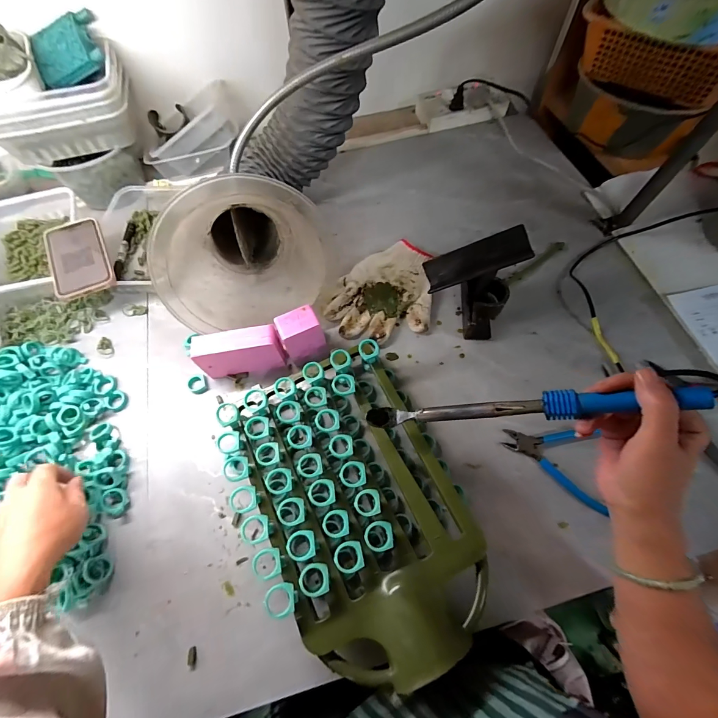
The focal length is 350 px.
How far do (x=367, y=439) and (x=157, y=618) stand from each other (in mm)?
296

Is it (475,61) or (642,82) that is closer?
(642,82)

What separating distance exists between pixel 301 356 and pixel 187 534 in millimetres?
259

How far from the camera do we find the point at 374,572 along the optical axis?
34.6 centimetres

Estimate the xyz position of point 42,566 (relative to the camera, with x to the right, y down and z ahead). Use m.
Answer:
(-0.269, 0.176, 0.300)

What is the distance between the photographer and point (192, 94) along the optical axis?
694 millimetres

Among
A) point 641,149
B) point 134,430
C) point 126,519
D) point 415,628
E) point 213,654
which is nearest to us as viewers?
point 415,628

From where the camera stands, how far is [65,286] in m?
0.518

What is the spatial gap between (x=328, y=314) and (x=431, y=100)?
1.945ft

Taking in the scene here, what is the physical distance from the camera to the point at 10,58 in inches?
19.67

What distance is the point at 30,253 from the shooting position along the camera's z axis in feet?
1.993

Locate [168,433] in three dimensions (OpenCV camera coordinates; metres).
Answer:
(-0.254, 0.099, 0.472)

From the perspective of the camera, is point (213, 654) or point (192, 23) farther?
point (192, 23)

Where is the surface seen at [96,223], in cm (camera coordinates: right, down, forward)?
(-42.8, -22.1, 57.6)

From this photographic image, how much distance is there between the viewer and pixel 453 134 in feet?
2.475

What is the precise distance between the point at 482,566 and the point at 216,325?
1.375 ft

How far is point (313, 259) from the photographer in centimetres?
47.8

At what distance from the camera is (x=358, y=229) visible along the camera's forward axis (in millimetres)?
681

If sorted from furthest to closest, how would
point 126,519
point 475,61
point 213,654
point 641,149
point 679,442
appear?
point 475,61
point 641,149
point 126,519
point 213,654
point 679,442

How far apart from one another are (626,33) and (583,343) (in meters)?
0.491

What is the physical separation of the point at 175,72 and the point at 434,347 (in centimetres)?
70.8

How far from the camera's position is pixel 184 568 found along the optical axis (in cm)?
39.7
